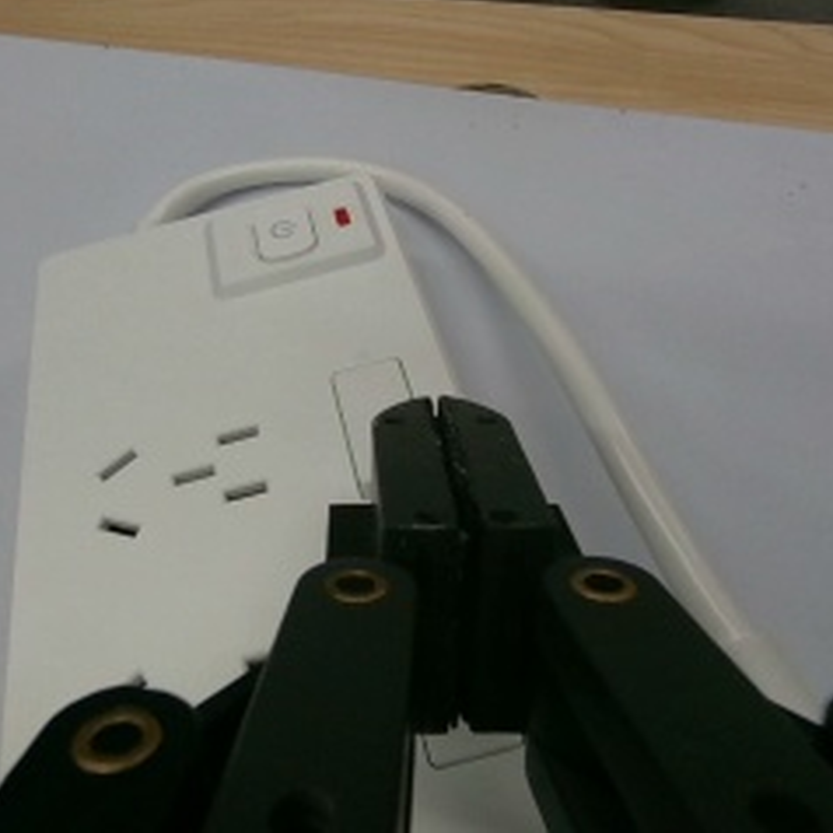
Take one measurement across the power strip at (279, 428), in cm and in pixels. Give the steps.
Actual span ≈ 8.3 cm
Endpoints: (21, 514), (446, 373)
Apparent span = √((446 - 21)² + (514 - 373)²) = 448 px
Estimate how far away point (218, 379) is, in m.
0.15
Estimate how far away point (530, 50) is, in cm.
29.2
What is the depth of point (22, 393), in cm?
19.2
